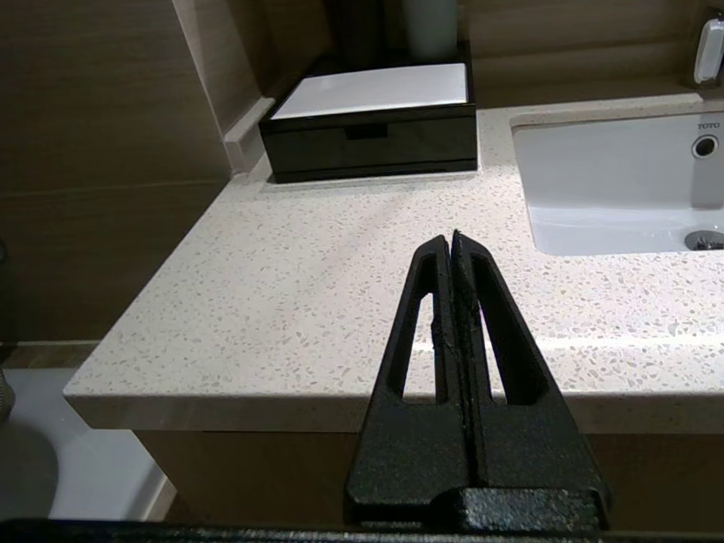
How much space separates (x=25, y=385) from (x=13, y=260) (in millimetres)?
173

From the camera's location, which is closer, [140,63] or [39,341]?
[140,63]

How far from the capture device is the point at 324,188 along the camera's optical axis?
1.684 feet

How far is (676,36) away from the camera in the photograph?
0.600 metres

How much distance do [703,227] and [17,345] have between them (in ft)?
3.409

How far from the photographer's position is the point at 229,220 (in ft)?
1.602

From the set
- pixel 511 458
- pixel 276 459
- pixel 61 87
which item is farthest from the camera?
pixel 61 87

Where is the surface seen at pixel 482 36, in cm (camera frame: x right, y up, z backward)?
(16.4, 31.9, -65.2)

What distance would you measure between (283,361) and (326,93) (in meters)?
0.336

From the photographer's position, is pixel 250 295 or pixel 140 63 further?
pixel 140 63

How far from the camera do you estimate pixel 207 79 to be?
0.524m

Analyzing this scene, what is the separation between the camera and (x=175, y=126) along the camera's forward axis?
0.548 m

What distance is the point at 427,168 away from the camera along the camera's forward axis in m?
0.499

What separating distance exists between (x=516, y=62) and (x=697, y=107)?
236mm

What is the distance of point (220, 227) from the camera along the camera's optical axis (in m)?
0.480

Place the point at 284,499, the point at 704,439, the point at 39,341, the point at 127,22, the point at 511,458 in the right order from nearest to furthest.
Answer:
the point at 511,458, the point at 704,439, the point at 284,499, the point at 127,22, the point at 39,341

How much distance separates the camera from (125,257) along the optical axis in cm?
68.5

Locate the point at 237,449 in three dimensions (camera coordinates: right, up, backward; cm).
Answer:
(-9.1, -13.1, -36.8)

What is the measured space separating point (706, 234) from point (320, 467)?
0.545 meters

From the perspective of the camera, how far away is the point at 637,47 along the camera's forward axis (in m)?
0.612

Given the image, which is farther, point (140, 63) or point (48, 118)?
point (48, 118)

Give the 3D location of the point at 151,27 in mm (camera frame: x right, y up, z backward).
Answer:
(-199, 232, -488)

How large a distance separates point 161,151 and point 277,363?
0.355 m
